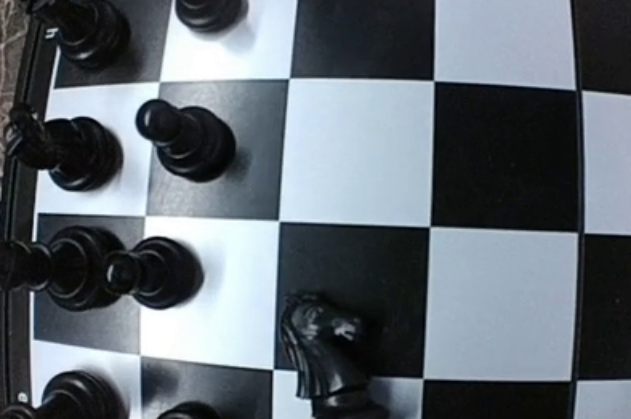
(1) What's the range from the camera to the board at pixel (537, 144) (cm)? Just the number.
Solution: 11.3
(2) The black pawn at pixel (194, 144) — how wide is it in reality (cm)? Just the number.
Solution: 1.5
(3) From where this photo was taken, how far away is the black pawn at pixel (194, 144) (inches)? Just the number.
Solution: 4.3
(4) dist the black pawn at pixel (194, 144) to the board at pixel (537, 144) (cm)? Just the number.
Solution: 7.2
